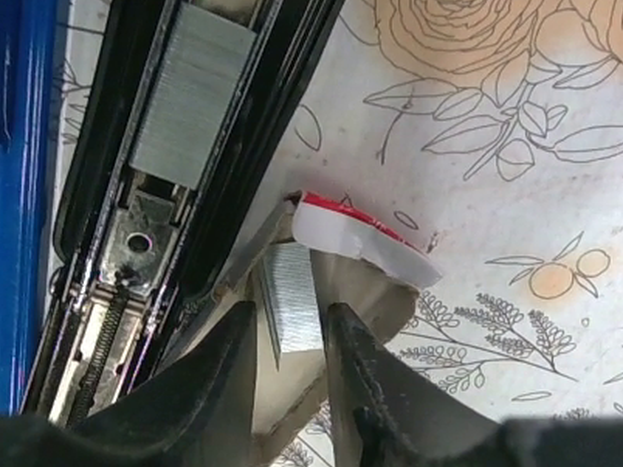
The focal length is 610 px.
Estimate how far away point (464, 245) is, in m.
0.146
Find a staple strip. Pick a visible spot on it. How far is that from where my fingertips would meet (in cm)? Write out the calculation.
Where the fingertips would meet: pixel (290, 317), depth ≈ 14.9 cm
Staple strip: pixel (290, 290), depth ≈ 14.4 cm
Ahead = object depth - fingertip depth = 14.4 - 14.9 = -0.5 cm
Right of the fingertips ≈ 0.0 cm
Down from the fingertips ≈ -0.7 cm
Total distance = √(ahead² + right² + down²) = √((-0.5)² + 0.0² + (-0.7)²) = 0.9 cm
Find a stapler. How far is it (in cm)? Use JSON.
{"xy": [10, 141], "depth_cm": 11.6}
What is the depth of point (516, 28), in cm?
12.3
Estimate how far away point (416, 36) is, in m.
0.122
